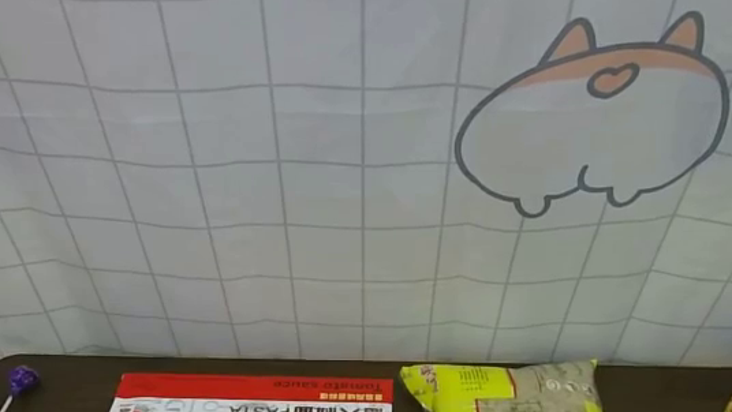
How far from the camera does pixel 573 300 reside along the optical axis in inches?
26.53

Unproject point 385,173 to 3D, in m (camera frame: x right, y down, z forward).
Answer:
(0.016, -0.028, 0.577)

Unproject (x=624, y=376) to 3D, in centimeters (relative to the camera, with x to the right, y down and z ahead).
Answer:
(30.7, 22.3, 78.6)

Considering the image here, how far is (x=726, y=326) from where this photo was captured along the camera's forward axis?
677 millimetres

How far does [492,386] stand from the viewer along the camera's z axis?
63.0 cm

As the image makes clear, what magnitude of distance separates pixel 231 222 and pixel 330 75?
0.178 m

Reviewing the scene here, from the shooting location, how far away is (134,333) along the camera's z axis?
0.733 m

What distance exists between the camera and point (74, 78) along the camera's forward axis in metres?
0.535

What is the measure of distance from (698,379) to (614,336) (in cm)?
12.9

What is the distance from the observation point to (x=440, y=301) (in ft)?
2.210

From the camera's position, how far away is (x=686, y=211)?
0.611 meters

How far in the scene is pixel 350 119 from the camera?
546 mm

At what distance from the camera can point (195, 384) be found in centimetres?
66.3

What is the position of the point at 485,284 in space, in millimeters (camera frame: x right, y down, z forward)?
(115, 84, 653)
